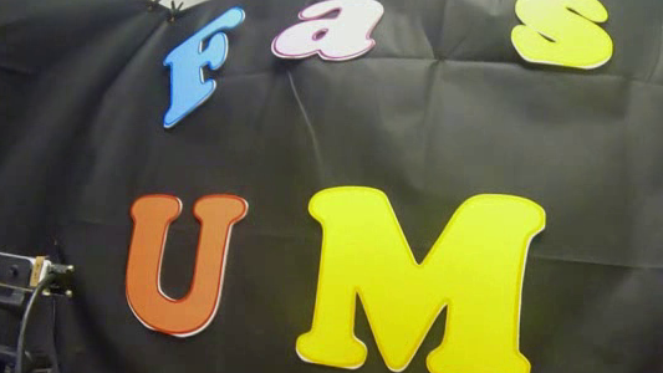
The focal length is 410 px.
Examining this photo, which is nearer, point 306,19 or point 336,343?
point 336,343

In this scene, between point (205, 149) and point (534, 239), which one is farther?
point (205, 149)

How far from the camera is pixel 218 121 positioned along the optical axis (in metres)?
0.81

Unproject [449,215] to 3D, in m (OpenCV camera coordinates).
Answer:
(0.170, 0.046, 0.558)

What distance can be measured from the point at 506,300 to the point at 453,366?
0.13 metres

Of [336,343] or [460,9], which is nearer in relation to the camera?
[336,343]

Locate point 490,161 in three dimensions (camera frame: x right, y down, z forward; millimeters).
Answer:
(236, -51, 573)

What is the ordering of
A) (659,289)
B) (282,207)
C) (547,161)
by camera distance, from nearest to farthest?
(659,289)
(547,161)
(282,207)

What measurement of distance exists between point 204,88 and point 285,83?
0.23m

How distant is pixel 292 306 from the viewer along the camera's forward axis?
0.60 m

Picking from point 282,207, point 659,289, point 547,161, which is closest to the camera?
point 659,289

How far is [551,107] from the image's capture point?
0.58 metres

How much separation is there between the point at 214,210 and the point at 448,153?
1.399 ft

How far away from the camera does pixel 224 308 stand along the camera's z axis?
65.1 centimetres

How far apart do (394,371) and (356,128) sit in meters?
0.45

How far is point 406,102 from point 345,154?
0.15 m

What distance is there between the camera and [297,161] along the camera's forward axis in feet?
2.31

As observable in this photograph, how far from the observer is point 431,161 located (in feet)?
2.00

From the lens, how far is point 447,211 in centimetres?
56.2

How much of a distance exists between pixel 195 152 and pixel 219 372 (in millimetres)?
483

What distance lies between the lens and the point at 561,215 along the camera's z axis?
49.4cm

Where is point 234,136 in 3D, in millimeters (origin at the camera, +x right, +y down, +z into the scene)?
(-195, -120, 778)

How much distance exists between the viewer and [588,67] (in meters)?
0.60
